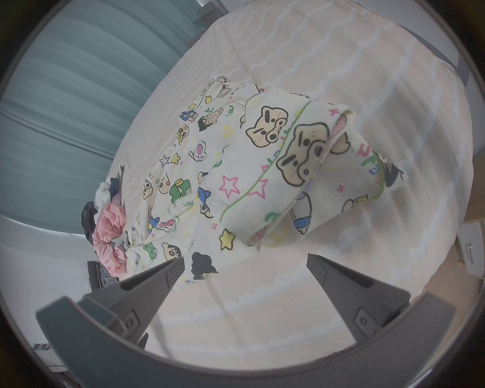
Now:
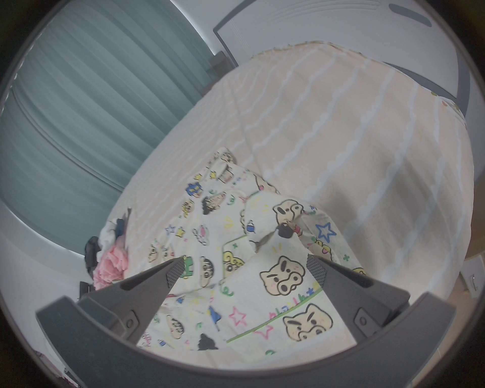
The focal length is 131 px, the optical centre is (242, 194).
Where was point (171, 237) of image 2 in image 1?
[166, 167]
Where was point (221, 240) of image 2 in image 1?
[220, 148]
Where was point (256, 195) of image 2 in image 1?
[256, 95]
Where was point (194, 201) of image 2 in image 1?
[189, 126]
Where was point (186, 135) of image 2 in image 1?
[176, 81]
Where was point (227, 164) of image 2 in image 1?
[224, 84]
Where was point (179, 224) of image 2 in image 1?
[174, 152]
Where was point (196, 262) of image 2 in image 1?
[194, 181]
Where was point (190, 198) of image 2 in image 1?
[185, 123]
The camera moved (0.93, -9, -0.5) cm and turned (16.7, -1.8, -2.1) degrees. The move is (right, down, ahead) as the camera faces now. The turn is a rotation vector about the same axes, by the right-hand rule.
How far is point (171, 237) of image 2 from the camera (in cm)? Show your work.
Match in image 1: (166, 167)
Lens distortion: too large to triangulate
Depth by eye ≈ 27.8 cm
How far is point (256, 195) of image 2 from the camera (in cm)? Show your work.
Match in image 1: (256, 95)
Lens distortion: too large to triangulate
Depth by eye ≈ 20.1 cm
